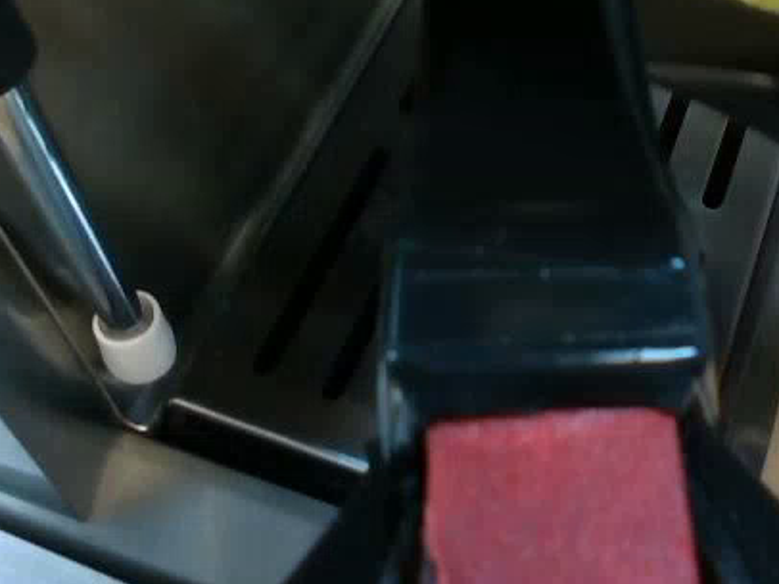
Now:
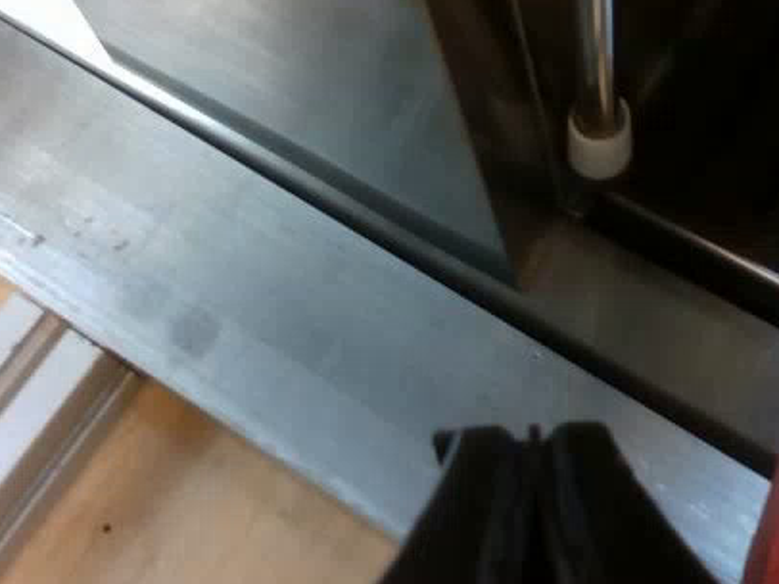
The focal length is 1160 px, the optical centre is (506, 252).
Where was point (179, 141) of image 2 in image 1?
out of view
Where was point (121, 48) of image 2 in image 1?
out of view
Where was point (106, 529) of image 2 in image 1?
out of view
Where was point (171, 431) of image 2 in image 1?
out of view
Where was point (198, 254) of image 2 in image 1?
out of view
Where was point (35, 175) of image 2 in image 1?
out of view
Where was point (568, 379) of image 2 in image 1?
out of view
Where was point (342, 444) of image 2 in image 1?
out of view
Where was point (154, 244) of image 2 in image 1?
out of view
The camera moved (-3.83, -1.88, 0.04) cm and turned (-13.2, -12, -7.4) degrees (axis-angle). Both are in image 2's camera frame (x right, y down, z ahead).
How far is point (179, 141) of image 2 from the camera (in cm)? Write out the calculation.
Same point in image 1: out of view, so can't triangulate
Depth by eye ≈ 27.2 cm
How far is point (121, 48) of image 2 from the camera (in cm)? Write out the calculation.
Same point in image 1: out of view, so can't triangulate
Depth by eye ≈ 27.3 cm
